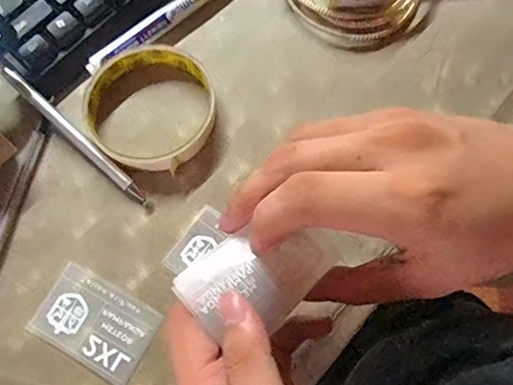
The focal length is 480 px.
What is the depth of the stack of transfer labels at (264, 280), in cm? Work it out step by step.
Edges: (206, 333), (324, 233)
Real size across the view ≈ 6.7 cm
Apparent size = sqrt((324 - 206)^2 + (333 - 233)^2) = 155 px
Distance from the camera = focal length * real size / apparent size = 480 * 6.7 / 155 = 20.7 cm
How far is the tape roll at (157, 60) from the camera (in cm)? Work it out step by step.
Edges: (82, 109), (216, 109)
Real size across the view ≈ 8.6 cm
Apparent size = 216 - 82 = 134 px
Distance from the camera = focal length * real size / apparent size = 480 * 8.6 / 134 = 30.8 cm
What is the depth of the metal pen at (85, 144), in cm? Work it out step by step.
Edges: (1, 68), (149, 208)
Real size across the view ≈ 13.0 cm
Apparent size = sqrt((149 - 1)^2 + (208 - 68)^2) = 204 px
Distance from the camera = focal length * real size / apparent size = 480 * 13.0 / 204 = 30.6 cm
